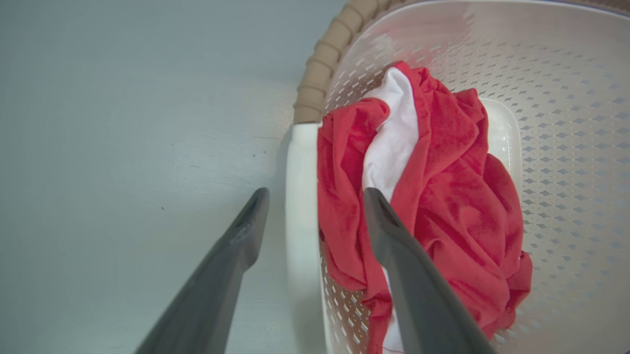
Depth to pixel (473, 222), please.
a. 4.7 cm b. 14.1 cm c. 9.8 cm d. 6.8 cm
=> b
